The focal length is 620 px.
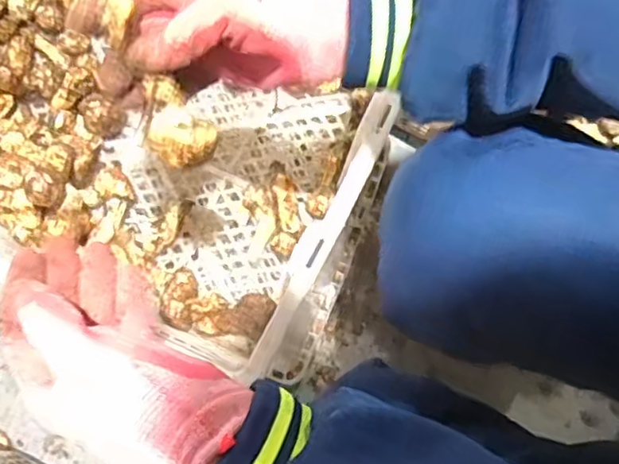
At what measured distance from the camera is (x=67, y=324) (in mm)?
279

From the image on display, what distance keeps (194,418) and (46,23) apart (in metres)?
0.54

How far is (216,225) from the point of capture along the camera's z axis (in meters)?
0.62

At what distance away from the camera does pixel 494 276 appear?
0.35 meters

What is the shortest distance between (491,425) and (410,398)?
0.06m

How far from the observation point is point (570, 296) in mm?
342

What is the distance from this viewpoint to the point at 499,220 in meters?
0.35

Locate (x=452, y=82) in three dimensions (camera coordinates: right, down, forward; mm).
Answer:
(78, -82, 338)

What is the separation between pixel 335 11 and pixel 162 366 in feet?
0.69

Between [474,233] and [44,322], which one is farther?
[474,233]

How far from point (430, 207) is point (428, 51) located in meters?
0.09

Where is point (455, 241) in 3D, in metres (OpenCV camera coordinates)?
(0.083, 0.006, 0.354)

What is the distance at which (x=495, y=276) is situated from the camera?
1.156 ft

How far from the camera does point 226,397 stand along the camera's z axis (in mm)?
278

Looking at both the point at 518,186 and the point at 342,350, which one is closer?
the point at 518,186

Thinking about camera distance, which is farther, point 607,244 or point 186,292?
point 186,292

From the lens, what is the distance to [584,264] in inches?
13.36

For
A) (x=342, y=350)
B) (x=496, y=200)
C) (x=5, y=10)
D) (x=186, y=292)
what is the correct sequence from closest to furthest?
(x=496, y=200) → (x=186, y=292) → (x=5, y=10) → (x=342, y=350)

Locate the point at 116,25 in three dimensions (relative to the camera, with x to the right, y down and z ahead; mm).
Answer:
(-103, -111, 333)

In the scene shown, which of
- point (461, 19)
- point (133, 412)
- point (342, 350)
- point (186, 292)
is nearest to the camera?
point (133, 412)

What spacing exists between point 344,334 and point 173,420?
1.867 feet

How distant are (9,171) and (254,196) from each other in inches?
8.66

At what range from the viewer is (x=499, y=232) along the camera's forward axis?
34.6 cm
